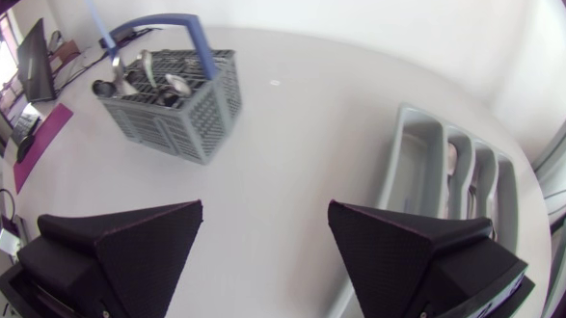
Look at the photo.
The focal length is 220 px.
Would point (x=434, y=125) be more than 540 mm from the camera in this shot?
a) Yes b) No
b
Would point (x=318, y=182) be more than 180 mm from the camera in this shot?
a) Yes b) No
a
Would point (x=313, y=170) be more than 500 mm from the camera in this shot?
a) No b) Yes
a
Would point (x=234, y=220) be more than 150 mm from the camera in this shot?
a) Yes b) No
a
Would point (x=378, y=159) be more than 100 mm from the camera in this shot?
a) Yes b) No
a
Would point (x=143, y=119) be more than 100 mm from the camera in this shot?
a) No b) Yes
b
